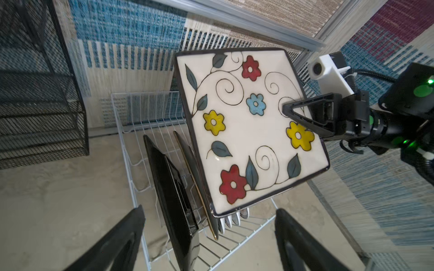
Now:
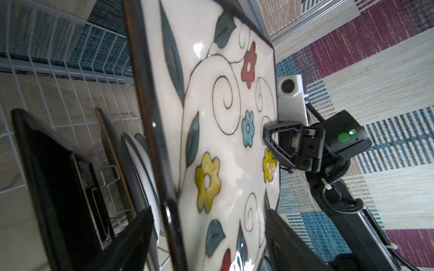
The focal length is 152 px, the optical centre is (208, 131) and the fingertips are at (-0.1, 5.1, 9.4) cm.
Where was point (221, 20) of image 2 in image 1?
[215, 57]
